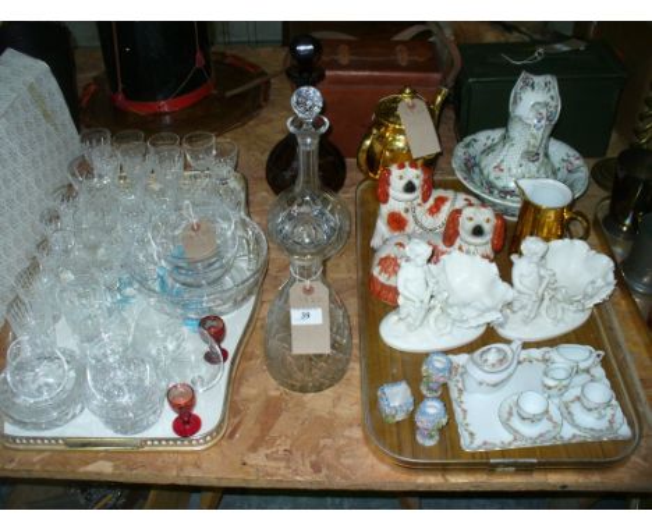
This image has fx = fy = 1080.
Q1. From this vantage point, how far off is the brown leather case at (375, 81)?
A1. about 1.895 m

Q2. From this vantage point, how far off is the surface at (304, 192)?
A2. about 1.811 m

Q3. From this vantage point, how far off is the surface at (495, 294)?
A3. about 1.597 m

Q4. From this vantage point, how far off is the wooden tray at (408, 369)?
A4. about 1.615 m

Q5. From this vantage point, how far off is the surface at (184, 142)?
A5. about 1.880 m

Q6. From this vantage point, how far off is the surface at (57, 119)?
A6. about 1.814 m

